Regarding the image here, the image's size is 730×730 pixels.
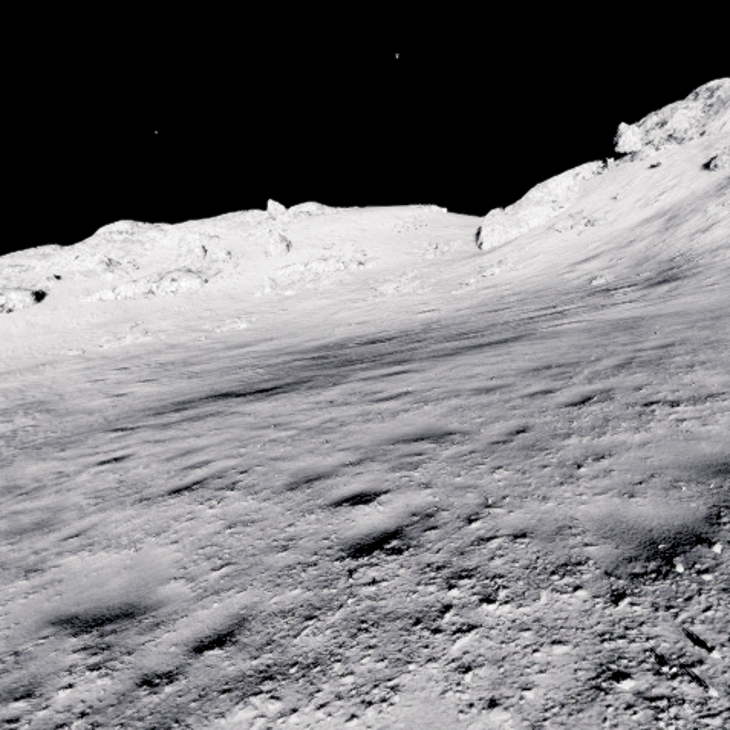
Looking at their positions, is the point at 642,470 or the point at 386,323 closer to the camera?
the point at 642,470

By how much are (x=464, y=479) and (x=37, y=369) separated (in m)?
38.0

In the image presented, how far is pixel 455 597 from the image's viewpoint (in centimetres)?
327

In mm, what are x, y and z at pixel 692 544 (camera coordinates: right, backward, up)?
(2166, -3135, -1176)

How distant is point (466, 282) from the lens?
3745cm

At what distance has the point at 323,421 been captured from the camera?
31.0 ft

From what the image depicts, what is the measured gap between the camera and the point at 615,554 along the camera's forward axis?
10.6ft

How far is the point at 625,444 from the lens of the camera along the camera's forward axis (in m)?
5.00

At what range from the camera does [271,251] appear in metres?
54.5

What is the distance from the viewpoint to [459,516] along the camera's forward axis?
4.32 meters

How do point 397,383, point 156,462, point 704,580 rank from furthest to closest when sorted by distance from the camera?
point 397,383 > point 156,462 > point 704,580

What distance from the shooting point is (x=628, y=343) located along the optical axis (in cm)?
1067

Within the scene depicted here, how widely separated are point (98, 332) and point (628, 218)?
1729 inches

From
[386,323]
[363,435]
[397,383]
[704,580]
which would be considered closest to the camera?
[704,580]

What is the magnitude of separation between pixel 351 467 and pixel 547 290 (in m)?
26.3

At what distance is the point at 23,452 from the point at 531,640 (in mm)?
15225

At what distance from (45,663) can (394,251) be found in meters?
50.0

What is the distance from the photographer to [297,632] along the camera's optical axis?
11.1 feet

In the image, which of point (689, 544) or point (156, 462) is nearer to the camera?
point (689, 544)

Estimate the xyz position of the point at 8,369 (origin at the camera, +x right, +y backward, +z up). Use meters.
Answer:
(-24.72, -36.05, -0.21)

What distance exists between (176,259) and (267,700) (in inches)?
2413

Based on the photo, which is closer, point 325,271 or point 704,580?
point 704,580

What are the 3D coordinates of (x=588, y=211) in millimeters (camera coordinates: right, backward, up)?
(20039, -41917, 13722)
